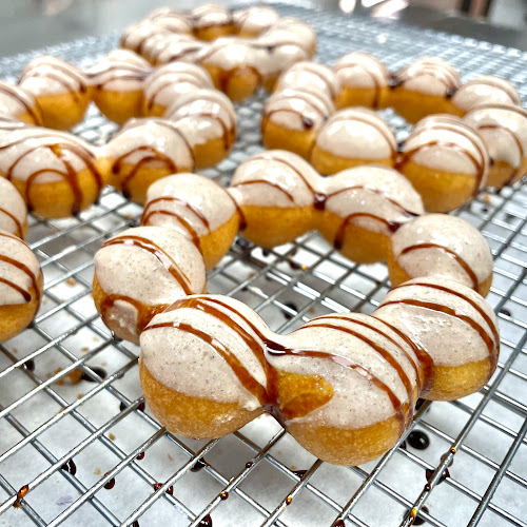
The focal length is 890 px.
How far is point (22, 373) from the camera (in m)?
0.230
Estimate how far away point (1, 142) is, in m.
0.261
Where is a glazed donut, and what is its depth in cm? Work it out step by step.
Location: (316, 367)
Endpoints: (142, 379), (496, 354)
Size in pixels = sqrt((496 - 142)^2 + (379 - 354)^2) = 355 px
Physical size ≈ 7.8 cm
Distance = focal length * physical size / size in pixels = 890 * 7.8 / 355 = 19.6 cm
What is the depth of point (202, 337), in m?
0.194
